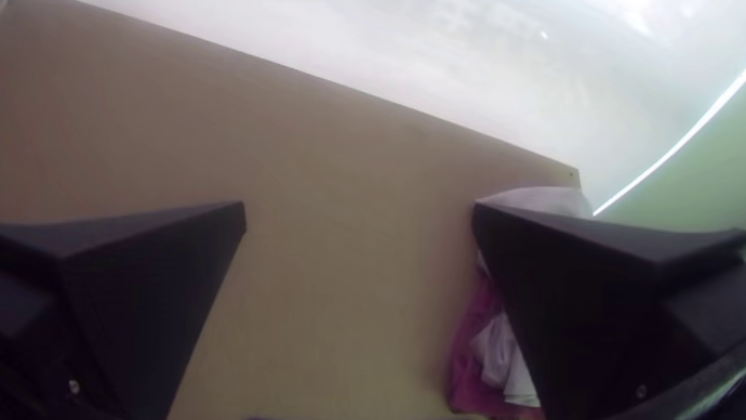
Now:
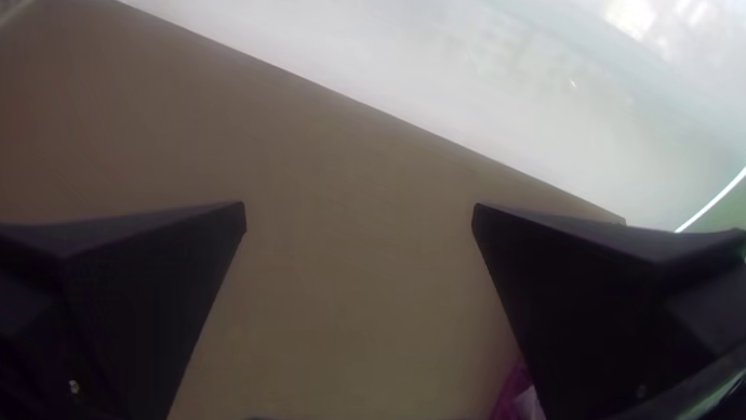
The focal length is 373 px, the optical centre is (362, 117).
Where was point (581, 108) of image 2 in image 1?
[544, 73]
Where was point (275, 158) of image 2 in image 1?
[247, 144]
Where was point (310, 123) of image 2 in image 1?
[278, 107]
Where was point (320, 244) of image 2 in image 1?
[294, 220]
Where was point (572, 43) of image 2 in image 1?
[530, 11]
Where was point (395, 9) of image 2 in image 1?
out of view
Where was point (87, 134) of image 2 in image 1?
[72, 140]
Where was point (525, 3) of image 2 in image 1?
out of view
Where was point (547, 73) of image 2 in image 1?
[508, 40]
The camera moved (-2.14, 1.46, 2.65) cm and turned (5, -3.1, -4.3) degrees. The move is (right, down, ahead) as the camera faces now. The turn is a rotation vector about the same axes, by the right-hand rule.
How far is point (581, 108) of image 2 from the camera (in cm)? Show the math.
Match in image 1: (544, 73)
Lens distortion: too large to triangulate
Estimated depth ≈ 60.5 cm
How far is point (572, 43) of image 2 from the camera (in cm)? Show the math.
Match in image 1: (530, 11)
Lens distortion: too large to triangulate
Estimated depth ≈ 54.4 cm
